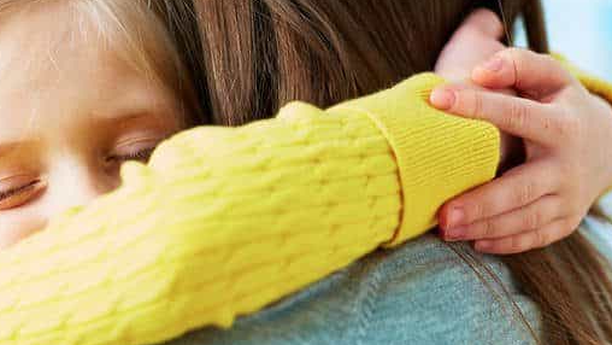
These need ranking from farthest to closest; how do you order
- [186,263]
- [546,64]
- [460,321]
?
[546,64]
[460,321]
[186,263]

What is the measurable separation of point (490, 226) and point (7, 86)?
446 millimetres

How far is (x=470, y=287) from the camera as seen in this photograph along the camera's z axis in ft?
2.57

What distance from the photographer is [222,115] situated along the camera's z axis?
89cm

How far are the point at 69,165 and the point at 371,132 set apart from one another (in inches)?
12.1

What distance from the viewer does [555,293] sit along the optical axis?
866 mm

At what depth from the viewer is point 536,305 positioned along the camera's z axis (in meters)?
0.85

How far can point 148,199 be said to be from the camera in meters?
0.66

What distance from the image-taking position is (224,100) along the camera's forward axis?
2.89 feet

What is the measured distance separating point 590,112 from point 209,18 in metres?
0.36

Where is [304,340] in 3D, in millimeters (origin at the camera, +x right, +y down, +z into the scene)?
(-1, 113, 689)

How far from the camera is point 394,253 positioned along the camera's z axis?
0.76 m

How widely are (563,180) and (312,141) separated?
29cm

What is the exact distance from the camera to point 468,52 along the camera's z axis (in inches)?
36.1

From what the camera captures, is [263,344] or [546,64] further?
[546,64]

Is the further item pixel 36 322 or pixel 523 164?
pixel 523 164

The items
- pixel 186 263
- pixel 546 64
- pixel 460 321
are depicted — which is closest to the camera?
pixel 186 263

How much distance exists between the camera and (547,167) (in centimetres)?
89

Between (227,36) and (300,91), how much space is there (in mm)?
81

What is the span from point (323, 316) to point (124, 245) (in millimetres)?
146

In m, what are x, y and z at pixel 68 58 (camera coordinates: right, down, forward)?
(-0.21, -0.10, 0.92)

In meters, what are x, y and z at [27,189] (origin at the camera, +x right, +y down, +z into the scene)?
(-0.25, 0.02, 0.92)

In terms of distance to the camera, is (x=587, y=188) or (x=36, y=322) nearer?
(x=36, y=322)
